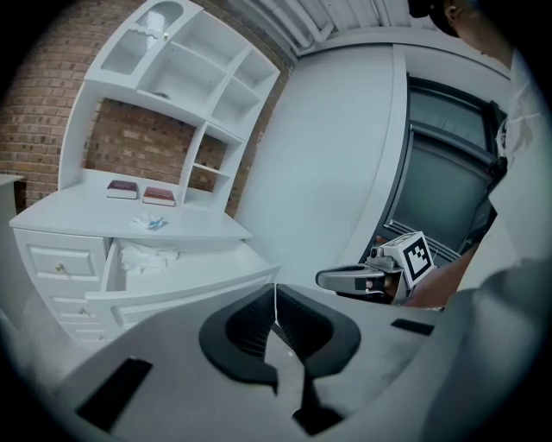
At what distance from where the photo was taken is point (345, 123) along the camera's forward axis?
68.9cm

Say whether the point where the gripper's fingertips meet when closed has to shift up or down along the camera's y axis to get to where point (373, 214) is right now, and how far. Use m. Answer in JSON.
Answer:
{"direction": "up", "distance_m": 0.082}

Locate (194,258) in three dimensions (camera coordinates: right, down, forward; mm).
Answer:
(-351, 168, 502)

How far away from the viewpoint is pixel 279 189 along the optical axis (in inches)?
39.51

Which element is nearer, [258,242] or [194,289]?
[194,289]

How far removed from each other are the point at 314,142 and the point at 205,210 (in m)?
0.876

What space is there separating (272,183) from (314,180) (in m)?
0.371

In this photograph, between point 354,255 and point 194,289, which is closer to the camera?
point 194,289

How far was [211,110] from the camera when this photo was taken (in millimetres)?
554

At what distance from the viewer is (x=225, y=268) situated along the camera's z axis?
0.537 meters

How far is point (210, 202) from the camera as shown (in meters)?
0.934

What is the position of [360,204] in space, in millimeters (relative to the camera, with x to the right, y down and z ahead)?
(469, -88, 641)

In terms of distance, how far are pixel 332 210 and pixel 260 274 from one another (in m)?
0.554

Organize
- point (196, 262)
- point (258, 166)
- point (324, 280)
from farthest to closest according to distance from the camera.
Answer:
point (258, 166), point (196, 262), point (324, 280)

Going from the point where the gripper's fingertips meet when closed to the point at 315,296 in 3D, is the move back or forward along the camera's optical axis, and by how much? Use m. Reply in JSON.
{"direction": "back", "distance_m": 0.033}

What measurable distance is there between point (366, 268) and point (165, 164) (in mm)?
1174

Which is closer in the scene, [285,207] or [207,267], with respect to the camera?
[207,267]

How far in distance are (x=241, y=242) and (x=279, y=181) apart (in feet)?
1.927

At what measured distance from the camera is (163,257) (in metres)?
0.398

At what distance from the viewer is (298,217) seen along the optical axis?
88.4 centimetres

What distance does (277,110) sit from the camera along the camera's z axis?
1.095m

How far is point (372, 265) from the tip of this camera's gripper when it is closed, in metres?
0.192

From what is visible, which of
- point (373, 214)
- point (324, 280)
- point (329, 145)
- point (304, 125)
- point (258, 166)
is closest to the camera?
point (324, 280)

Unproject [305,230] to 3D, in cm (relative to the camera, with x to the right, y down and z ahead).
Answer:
(20.3, 7.1, 84.5)

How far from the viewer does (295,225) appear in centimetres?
89.9

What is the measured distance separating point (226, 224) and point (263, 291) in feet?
2.089

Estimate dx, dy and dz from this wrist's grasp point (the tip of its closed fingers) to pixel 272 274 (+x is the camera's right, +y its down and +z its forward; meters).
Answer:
(-0.020, 0.169, 0.402)
